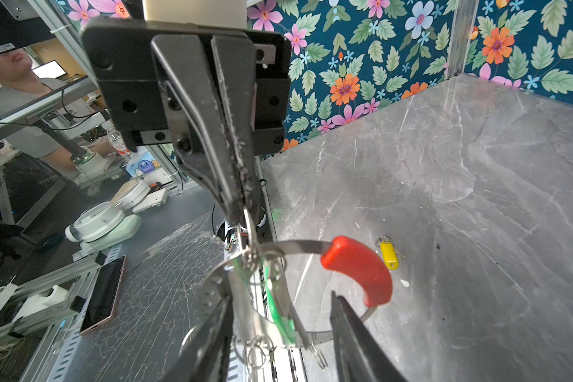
[request] Distance between end-effector fingertips and the yellow key tag at (389, 254), in metres? Answer in a sentence.
[reply] The Euclidean distance from the gripper fingertips to the yellow key tag at (389, 254) is 0.346 m.
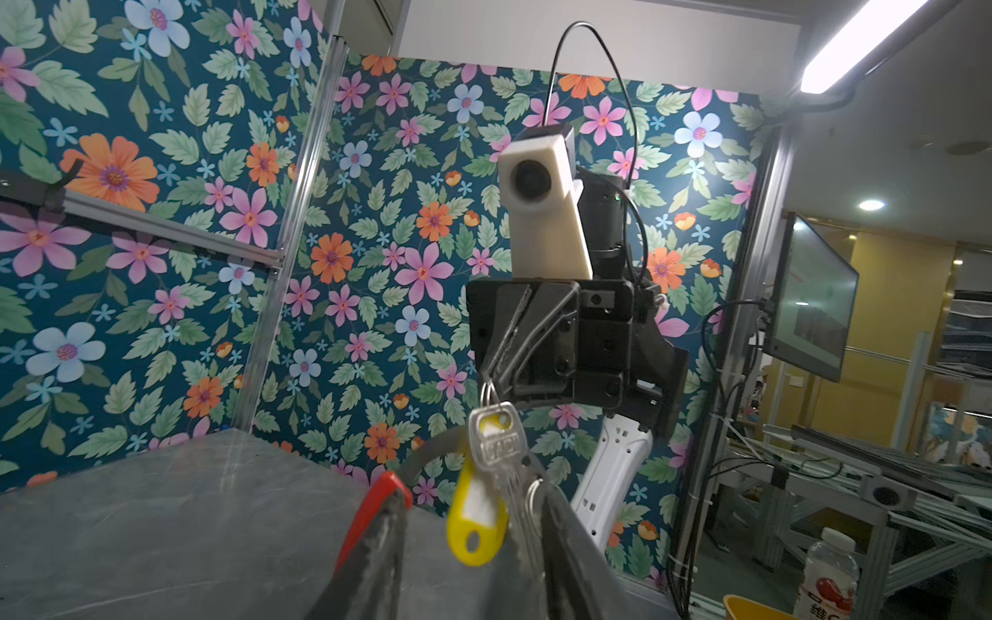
[request] Distance between end-effector fingertips and the yellow key tag at (476, 515), in metres? Answer in a sentence.
[reply] The Euclidean distance from the gripper fingertips to the yellow key tag at (476, 515) is 0.038 m.
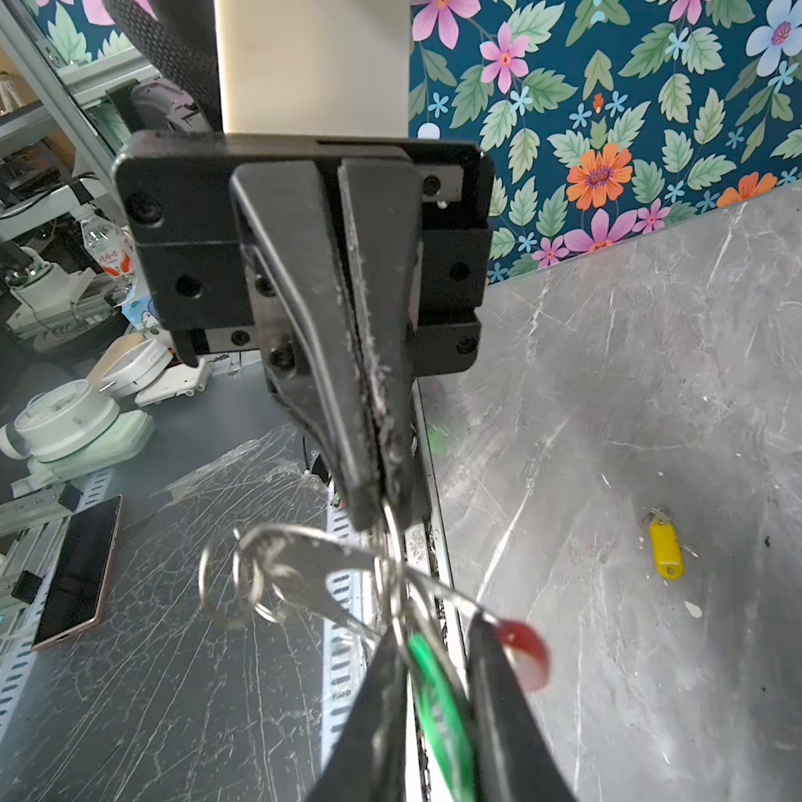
[request] Distance between end-effector fingertips and the yellow key at (665, 549), in metres? Answer in a sentence.
[reply] The Euclidean distance from the gripper fingertips to the yellow key at (665, 549) is 0.365 m.
